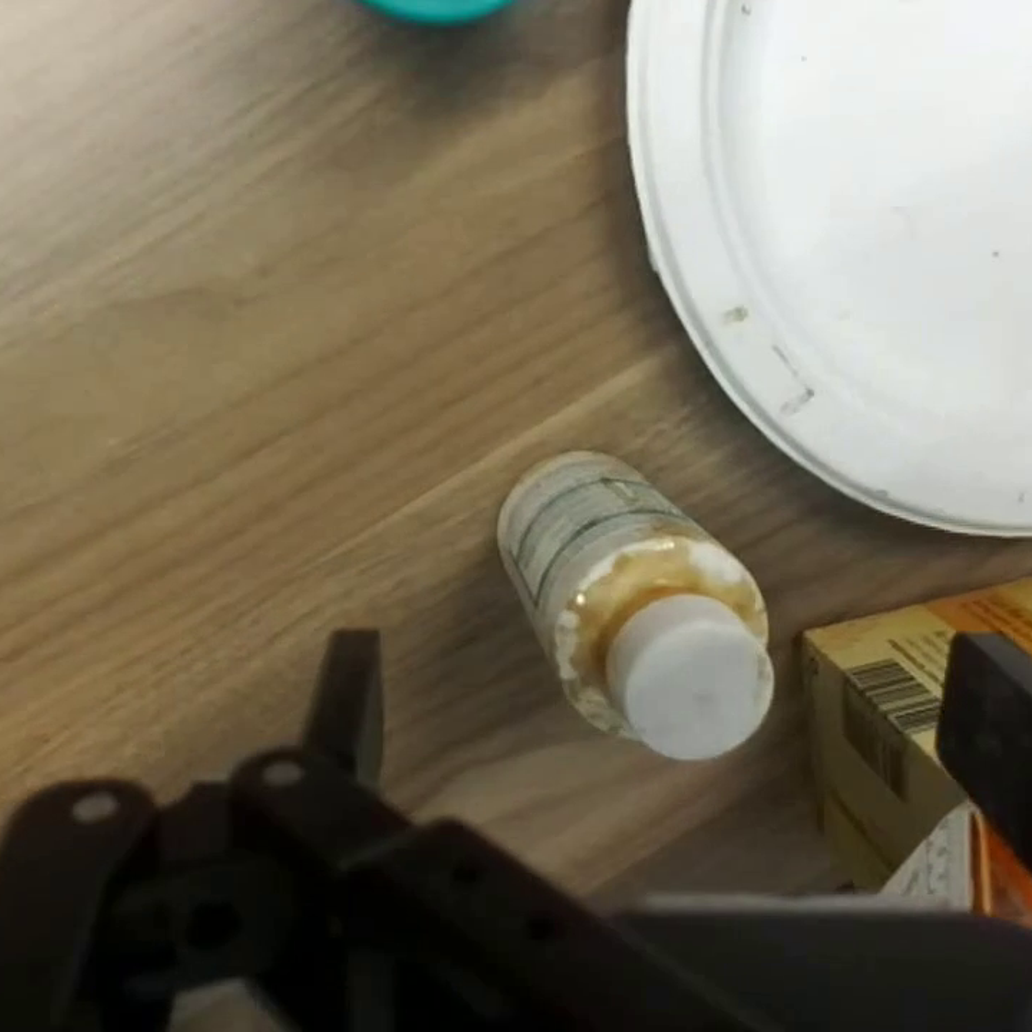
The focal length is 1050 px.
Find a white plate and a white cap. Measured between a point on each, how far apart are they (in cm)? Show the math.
White plate: pixel (1014, 205), depth ~ 25.3 cm
White cap: pixel (688, 657), depth ~ 17.2 cm
Gap in the image plane ~ 13.7 cm
Depth gap = 25.3 - 17.2 = 8.1 cm
Straight-line distance = sqrt(gap in the image plane**2 + depth gap**2) = sqrt(13.7**2 + 8.1**2) = 15.9 cm
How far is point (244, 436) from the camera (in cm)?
24.9
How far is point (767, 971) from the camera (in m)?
0.088
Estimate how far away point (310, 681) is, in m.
0.269
